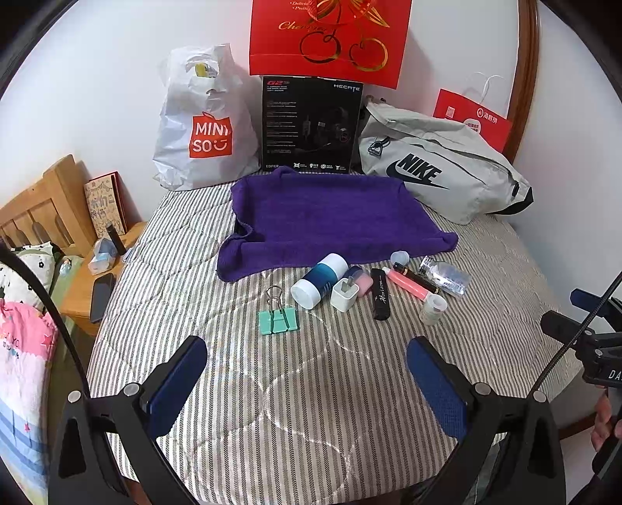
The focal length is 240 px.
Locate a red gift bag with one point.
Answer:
(329, 37)

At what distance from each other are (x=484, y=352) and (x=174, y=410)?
0.352m

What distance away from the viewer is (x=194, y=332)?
257 millimetres

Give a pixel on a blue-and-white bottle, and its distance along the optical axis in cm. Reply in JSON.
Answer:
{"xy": [320, 281], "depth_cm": 28.1}

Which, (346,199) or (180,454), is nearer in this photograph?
(180,454)

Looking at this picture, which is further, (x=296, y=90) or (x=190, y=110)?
(x=296, y=90)

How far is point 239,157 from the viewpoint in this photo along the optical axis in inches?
17.52

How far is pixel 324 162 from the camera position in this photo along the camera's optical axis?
523 mm

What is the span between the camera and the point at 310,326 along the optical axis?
10.78 inches

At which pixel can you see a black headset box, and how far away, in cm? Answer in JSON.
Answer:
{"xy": [311, 124], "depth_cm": 44.9}

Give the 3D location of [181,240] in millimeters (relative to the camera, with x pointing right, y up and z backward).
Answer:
(-213, 49, -361)

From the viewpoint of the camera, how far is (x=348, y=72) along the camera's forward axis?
354 millimetres

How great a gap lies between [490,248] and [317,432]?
486mm

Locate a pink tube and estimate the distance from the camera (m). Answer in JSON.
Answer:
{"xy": [406, 282], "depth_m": 0.315}

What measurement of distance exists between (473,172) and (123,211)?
0.979 meters

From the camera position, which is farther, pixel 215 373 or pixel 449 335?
pixel 449 335

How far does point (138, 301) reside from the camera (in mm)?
275

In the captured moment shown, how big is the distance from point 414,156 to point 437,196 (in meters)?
0.098

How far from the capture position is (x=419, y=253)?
0.359 metres

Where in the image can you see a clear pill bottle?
(445, 276)

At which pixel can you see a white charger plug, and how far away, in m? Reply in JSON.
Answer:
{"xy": [345, 296], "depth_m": 0.275}

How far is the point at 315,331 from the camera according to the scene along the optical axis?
0.885 feet

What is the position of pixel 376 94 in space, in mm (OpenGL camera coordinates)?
(173, 439, -463)
